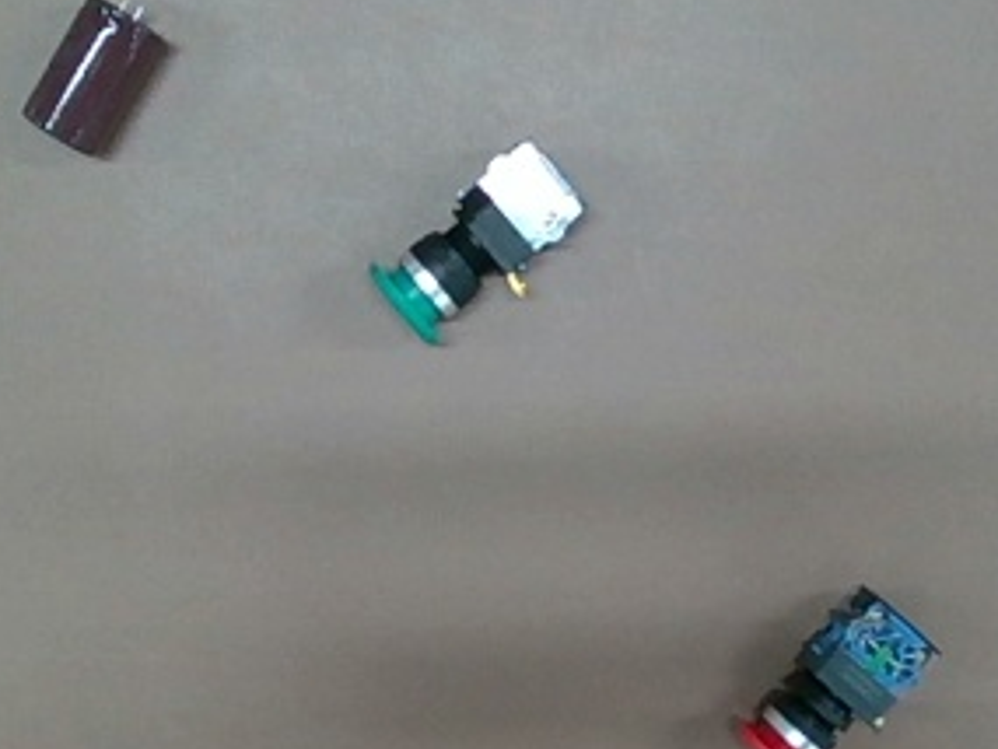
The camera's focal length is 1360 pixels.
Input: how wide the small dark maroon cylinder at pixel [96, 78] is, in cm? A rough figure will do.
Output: 3
